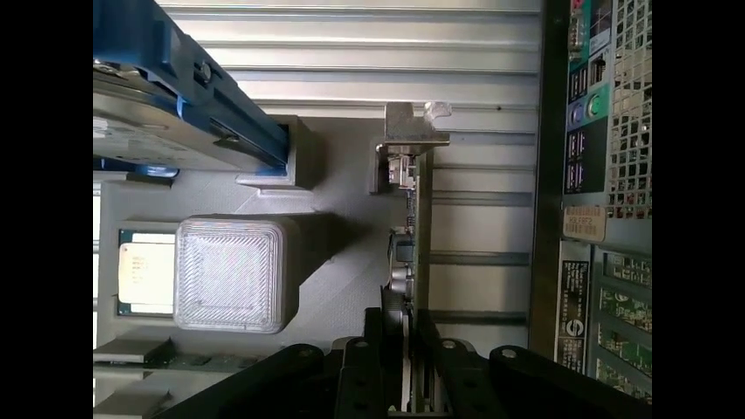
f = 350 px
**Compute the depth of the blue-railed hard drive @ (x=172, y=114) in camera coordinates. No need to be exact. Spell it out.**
Ten centimetres

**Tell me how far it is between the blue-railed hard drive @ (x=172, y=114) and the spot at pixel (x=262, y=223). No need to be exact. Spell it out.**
Five centimetres

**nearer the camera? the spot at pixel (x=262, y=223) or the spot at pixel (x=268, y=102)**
The spot at pixel (x=262, y=223)

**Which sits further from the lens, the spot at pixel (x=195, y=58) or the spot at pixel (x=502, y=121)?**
The spot at pixel (x=502, y=121)

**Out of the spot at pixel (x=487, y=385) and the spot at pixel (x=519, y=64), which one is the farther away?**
The spot at pixel (x=519, y=64)

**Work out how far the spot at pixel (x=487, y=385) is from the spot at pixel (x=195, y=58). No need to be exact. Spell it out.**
Eleven centimetres

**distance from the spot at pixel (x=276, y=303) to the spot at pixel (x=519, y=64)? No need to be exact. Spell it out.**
Twenty-two centimetres

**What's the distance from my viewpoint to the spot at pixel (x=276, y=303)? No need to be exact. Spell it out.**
Eight centimetres

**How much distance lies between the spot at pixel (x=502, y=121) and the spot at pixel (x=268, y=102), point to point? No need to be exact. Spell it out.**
Fifteen centimetres

